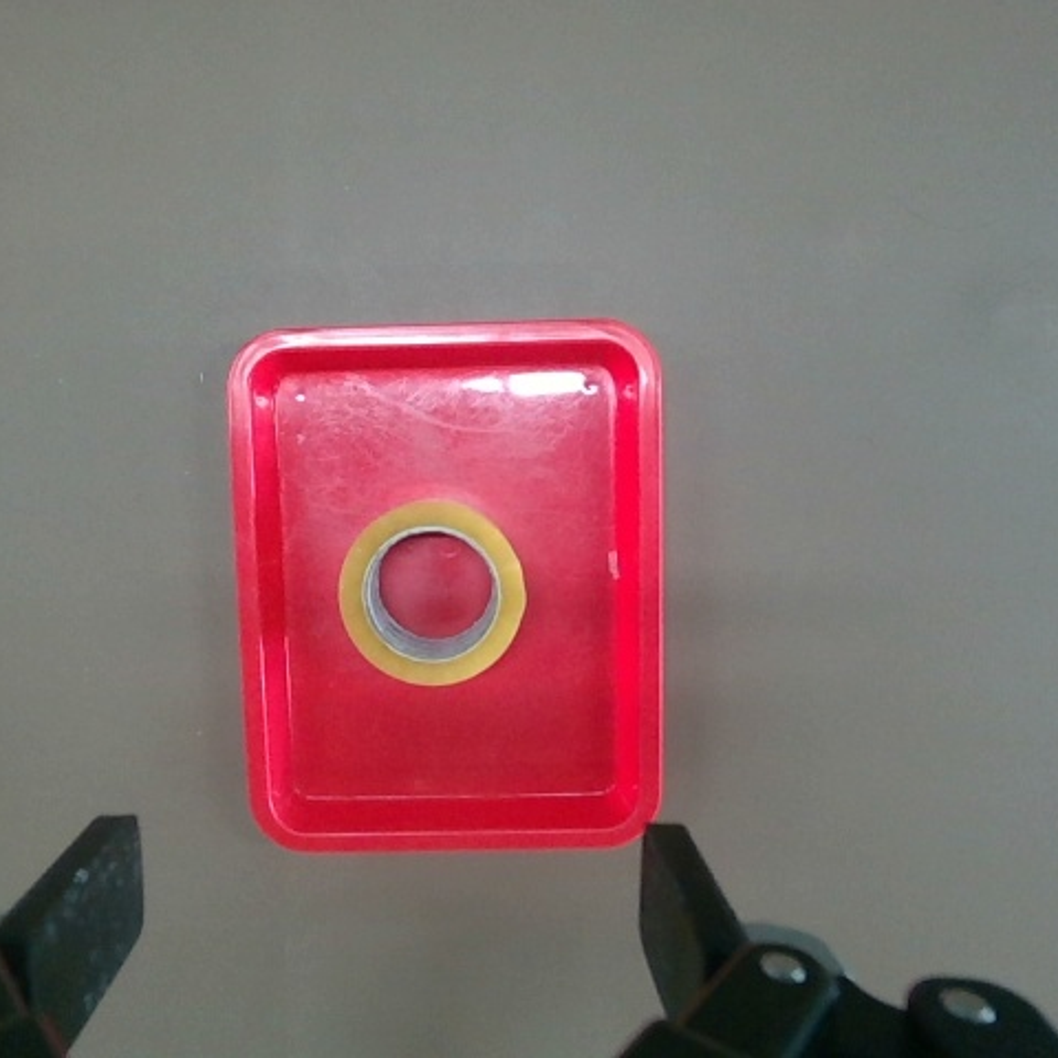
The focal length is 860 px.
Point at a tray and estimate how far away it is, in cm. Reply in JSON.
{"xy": [298, 441], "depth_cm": 55.5}
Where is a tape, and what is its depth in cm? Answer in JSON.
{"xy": [433, 657], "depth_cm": 52.4}
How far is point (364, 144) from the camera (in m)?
0.54
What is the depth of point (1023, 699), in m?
0.56
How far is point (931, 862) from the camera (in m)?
0.57
